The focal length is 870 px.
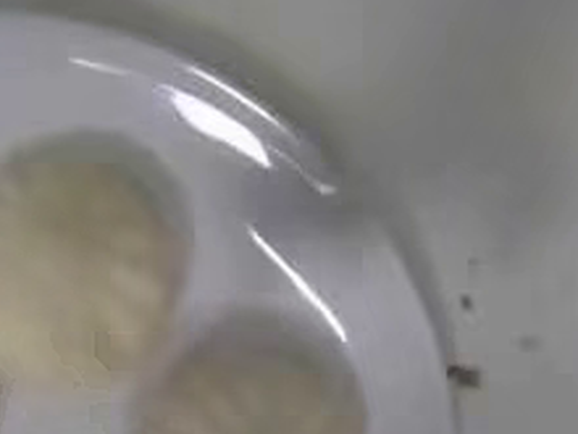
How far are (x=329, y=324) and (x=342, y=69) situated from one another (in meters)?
0.104

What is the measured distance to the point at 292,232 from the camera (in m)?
0.324

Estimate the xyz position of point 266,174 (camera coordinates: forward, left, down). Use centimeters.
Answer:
(32.4, 0.8, -1.5)

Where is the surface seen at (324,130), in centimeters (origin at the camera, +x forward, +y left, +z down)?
(34.7, -1.4, -3.3)

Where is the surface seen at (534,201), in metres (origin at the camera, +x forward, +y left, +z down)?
(0.366, -0.102, -0.006)

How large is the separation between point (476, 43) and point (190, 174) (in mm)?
143

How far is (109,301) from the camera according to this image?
1.002 feet

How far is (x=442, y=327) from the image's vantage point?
33.7 cm

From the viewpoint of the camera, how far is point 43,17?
0.331 m

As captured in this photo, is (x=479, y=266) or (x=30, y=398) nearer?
(x=30, y=398)

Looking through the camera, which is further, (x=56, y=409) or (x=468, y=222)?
(x=468, y=222)

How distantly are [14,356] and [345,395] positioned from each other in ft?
0.389

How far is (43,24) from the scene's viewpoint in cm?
31.1

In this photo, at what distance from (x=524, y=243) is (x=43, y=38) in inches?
7.91

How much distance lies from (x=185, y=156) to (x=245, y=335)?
0.068 meters

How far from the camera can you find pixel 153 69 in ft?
1.044

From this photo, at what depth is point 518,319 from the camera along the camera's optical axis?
0.348m

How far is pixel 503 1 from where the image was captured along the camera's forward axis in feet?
1.276

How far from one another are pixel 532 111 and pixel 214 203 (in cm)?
15.0

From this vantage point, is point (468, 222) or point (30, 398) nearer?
point (30, 398)

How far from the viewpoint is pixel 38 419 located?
293mm
